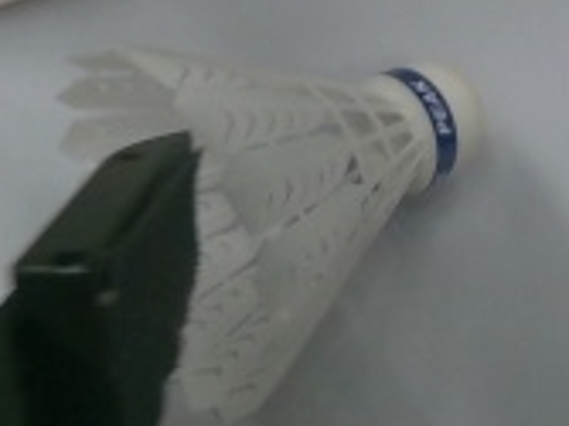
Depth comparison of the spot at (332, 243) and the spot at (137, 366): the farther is the spot at (332, 243).
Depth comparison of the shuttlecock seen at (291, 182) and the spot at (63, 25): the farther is the spot at (63, 25).
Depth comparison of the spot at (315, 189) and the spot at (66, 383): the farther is the spot at (315, 189).
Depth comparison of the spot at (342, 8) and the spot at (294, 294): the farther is the spot at (342, 8).
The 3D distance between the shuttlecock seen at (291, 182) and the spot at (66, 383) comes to 46 mm.
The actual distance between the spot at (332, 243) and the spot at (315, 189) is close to 8 mm.
